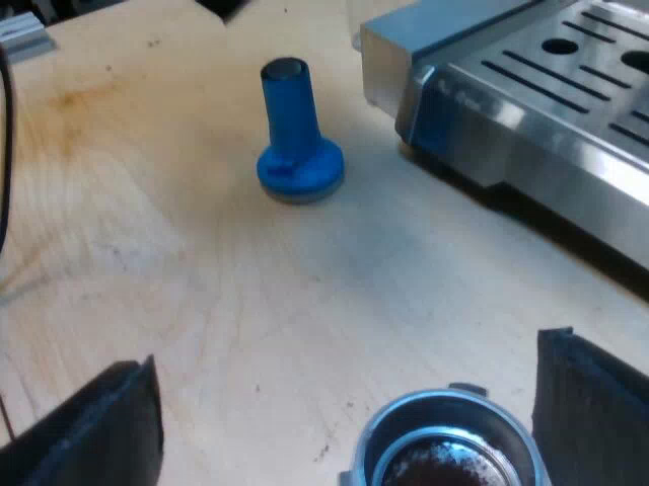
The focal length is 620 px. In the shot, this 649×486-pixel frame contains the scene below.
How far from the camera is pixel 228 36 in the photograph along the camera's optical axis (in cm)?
50.4

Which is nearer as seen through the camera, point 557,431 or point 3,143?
point 557,431

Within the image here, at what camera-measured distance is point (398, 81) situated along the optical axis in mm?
377

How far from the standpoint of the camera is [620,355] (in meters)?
0.261

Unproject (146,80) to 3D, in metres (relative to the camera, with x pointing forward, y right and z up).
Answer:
(0.462, -0.139, 0.129)

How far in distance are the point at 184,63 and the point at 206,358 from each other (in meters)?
0.285

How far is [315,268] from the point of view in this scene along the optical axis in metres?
0.312

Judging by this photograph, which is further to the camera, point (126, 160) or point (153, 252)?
point (126, 160)

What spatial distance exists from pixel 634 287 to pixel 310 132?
0.584 feet

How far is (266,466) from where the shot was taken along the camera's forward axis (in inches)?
9.44

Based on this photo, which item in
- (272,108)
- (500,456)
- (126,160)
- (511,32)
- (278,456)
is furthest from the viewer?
(126,160)

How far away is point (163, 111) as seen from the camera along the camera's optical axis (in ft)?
1.410

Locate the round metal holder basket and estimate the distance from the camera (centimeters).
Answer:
(445,452), 21.3 centimeters

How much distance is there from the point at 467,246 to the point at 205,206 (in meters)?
0.149

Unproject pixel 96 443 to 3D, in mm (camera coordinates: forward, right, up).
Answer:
(79, -30, -24)

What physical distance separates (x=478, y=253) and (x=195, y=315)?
0.465 ft

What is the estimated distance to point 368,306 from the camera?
0.291 m

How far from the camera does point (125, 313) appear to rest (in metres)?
0.301
